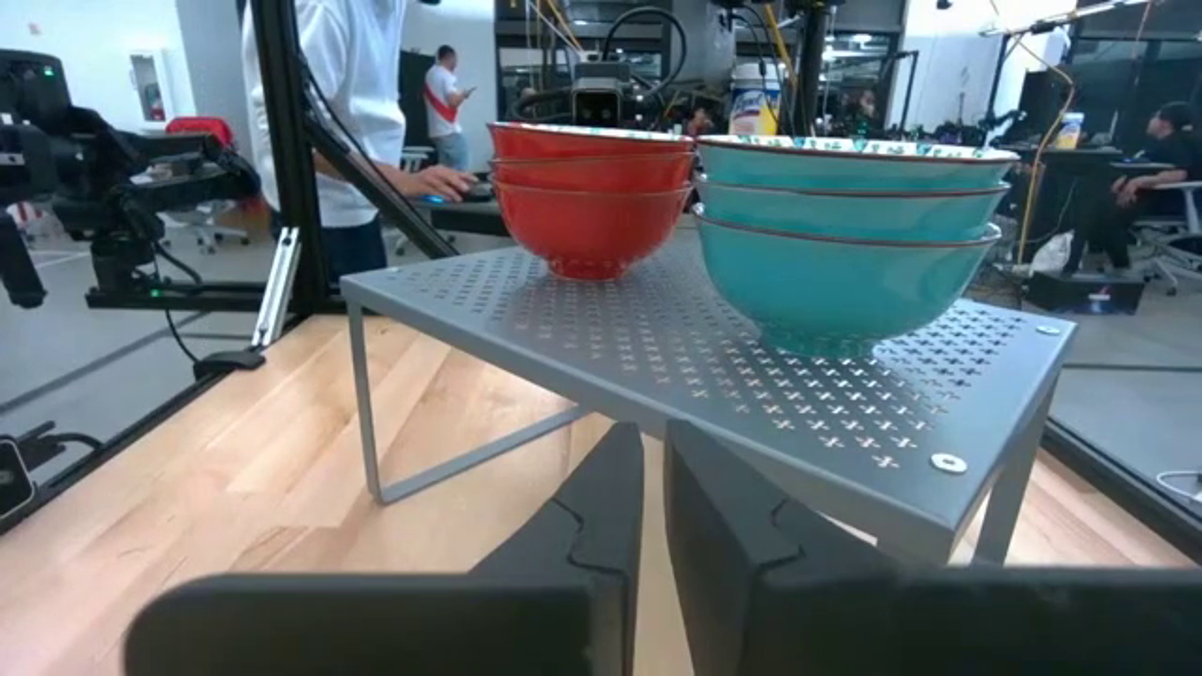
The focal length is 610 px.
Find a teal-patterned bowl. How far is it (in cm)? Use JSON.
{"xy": [748, 160], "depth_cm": 21.0}
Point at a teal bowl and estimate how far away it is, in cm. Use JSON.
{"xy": [832, 293], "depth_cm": 20.8}
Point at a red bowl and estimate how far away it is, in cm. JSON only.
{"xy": [590, 231], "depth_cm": 31.8}
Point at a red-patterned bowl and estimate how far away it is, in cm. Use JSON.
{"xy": [523, 141], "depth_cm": 30.0}
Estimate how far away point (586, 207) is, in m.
0.309
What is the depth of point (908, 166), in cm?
18.5
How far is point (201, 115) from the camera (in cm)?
459.1
